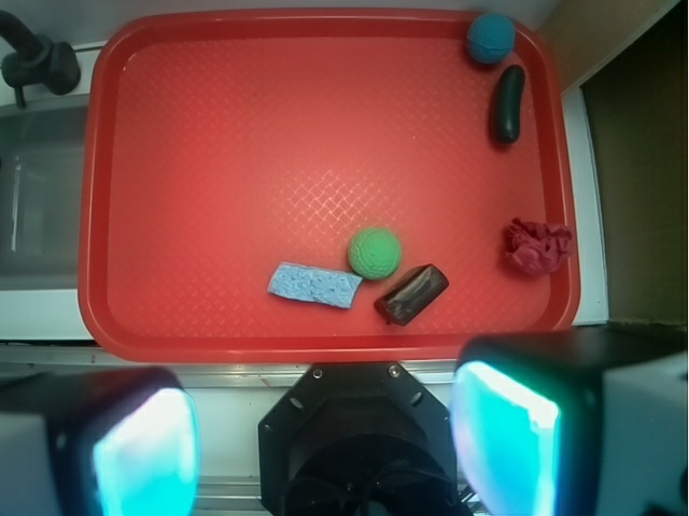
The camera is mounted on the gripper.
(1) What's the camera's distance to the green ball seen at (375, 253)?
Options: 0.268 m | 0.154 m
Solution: 0.268 m
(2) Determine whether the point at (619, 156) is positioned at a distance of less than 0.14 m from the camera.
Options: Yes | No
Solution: No
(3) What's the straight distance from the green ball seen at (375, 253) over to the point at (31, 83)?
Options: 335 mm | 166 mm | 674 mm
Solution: 335 mm
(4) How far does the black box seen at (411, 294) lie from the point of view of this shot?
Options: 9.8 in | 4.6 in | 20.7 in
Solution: 9.8 in
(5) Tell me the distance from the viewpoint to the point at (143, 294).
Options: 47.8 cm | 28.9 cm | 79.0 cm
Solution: 28.9 cm
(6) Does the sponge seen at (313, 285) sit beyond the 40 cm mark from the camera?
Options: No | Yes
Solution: No
